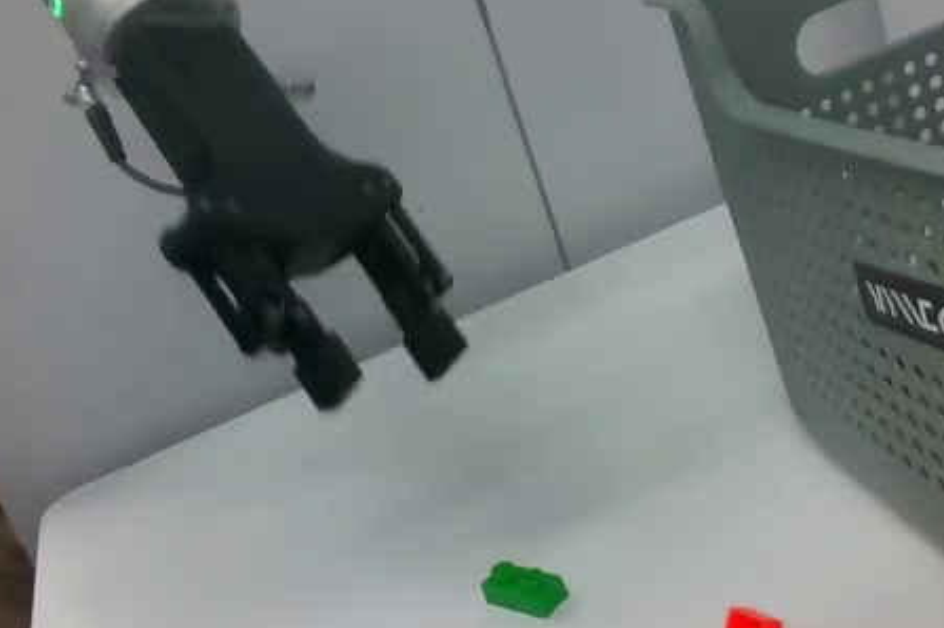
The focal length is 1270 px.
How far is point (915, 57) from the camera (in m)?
0.562
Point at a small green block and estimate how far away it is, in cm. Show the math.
Location: (525, 589)
Edge pixels: (488, 579), (563, 600)
Size in the image = sqrt((563 - 488)^2 + (600 - 579)^2) = 78 px
Real size: about 3.3 cm
Distance from the camera = focal length * real size / size in the image = 1270 * 3.3 / 78 = 53.7 cm
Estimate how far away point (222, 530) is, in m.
0.665
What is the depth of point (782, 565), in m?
0.473
